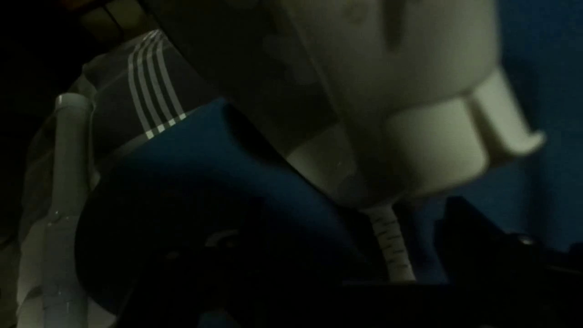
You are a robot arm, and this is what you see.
Input: Give the depth of the point at 167,154 relative to the camera.
Output: 23.0 centimeters
Input: Need the farther of the point at 163,156 and the point at 64,181 from the camera.
Output: the point at 64,181
Input: depth of the point at 50,173 relative to the point at 524,198, how much more
Output: 15.1 centimeters
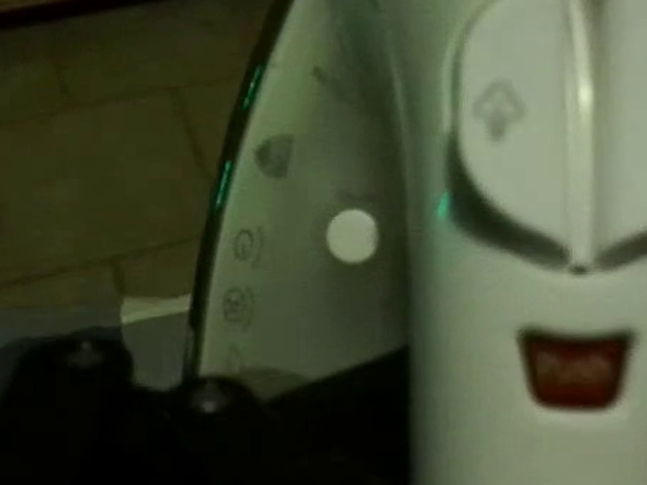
Input: Give the depth of the point at 136,209 relative to the camera.
Output: 136.4 centimeters
Input: Need the farther of the point at 23,295 and the point at 15,119 from the camera.
Output: the point at 15,119
